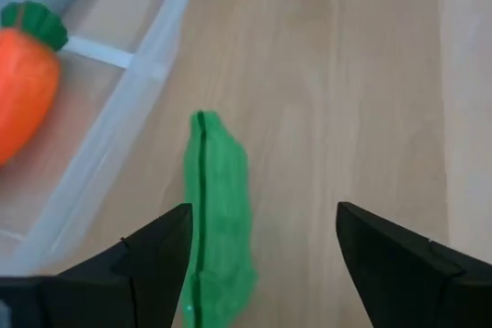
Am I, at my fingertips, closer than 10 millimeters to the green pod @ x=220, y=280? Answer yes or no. No.
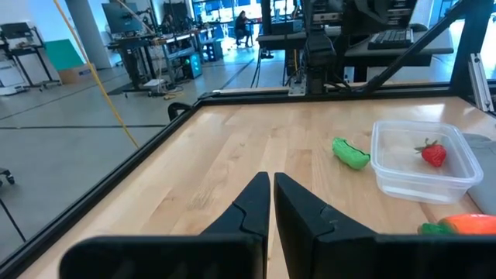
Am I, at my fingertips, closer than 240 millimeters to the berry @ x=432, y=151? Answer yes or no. No.
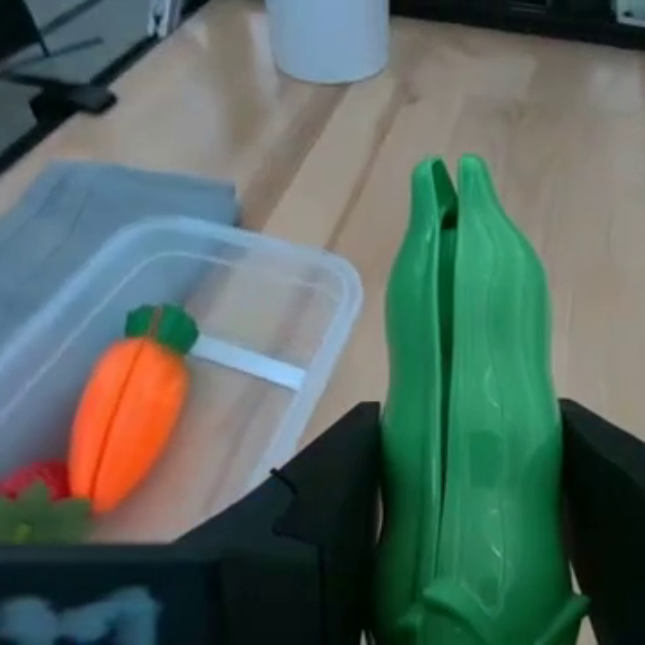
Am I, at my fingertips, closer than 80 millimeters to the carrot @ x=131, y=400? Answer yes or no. No.
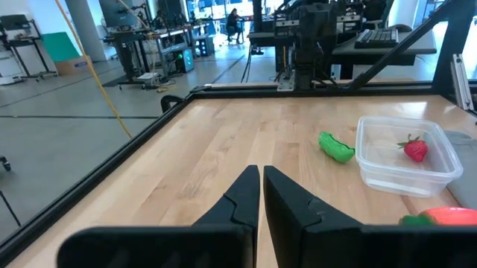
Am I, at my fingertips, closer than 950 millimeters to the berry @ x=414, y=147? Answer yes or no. Yes.
